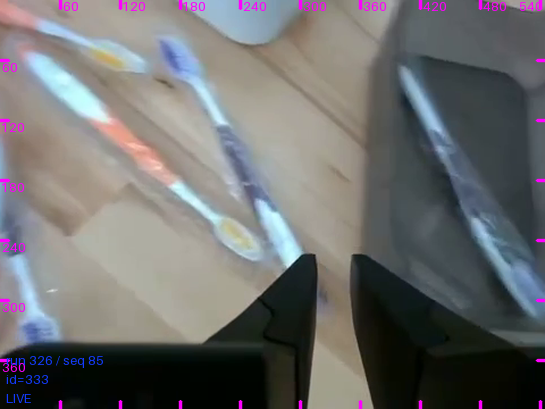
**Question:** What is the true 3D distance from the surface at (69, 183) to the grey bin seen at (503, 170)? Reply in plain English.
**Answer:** Somewhere around 268 mm.

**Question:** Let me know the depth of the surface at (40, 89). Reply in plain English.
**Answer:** It's about 219 mm away.

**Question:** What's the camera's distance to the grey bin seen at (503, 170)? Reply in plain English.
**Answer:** Close to 237 mm.

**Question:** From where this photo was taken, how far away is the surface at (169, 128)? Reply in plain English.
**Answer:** Maybe 223 mm.

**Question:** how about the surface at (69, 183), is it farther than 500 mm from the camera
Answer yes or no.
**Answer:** No

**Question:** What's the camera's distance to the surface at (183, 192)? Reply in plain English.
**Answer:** Maybe 214 mm.

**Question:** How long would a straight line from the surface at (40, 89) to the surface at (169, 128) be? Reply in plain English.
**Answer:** Just about 75 mm.

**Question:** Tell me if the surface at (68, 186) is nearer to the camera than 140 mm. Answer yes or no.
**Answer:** No

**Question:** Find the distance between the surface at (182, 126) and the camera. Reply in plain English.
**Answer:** Somewhere near 225 mm.

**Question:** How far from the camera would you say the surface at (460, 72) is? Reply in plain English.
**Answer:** Maybe 252 mm.

